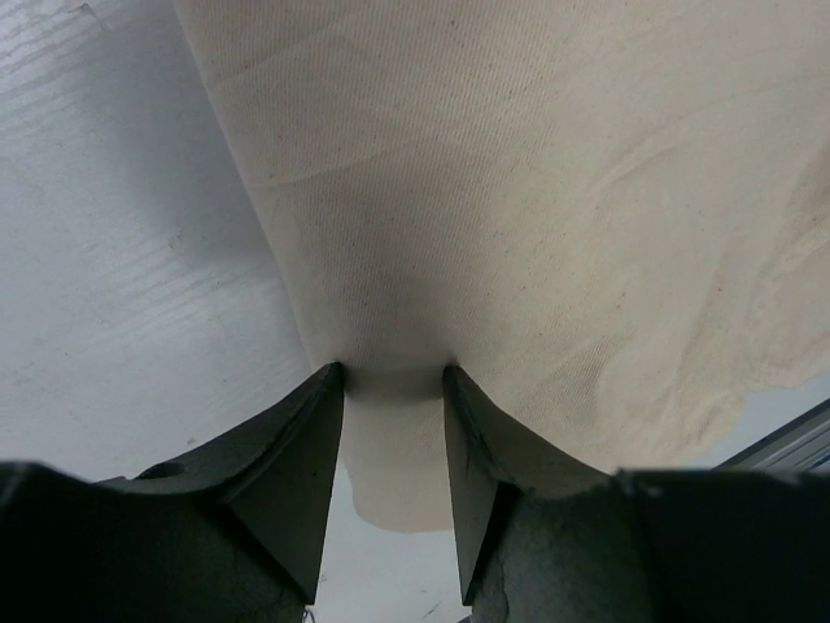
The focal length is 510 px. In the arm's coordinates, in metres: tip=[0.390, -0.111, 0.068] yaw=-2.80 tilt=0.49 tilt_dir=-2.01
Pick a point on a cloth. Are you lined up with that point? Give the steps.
Cloth: pixel (566, 200)
Going straight down, the gripper lands at: (373, 335)
Offset right in the image ≈ 0.071 m
Offset up in the image ≈ 0.036 m
Image right, in the arm's axes = (cos(yaw), sin(yaw)) = (cos(-2.80), sin(-2.80)) = (-0.942, -0.335)
Image up, in the arm's axes = (-sin(yaw), cos(yaw)) = (0.335, -0.942)
Move = offset right × image right + offset up × image up = 0.071 × (-0.942, -0.335) + 0.036 × (0.335, -0.942) = (-0.055, -0.058) m
New position = tip + move = (0.390, -0.111) + (-0.055, -0.058) = (0.335, -0.169) m
Length of the move = √((-0.055)² + (-0.058)²) = 0.080 m
Lined up (within 0.02 m)? 0.080 ≥ 0.02, so no
